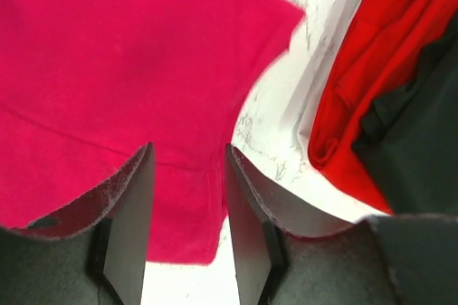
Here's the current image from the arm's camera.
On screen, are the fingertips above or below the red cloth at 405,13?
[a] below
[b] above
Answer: [a] below
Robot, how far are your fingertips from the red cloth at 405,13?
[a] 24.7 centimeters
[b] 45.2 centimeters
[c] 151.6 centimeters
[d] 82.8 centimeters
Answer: [a] 24.7 centimeters
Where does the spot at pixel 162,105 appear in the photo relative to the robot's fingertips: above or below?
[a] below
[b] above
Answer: [b] above
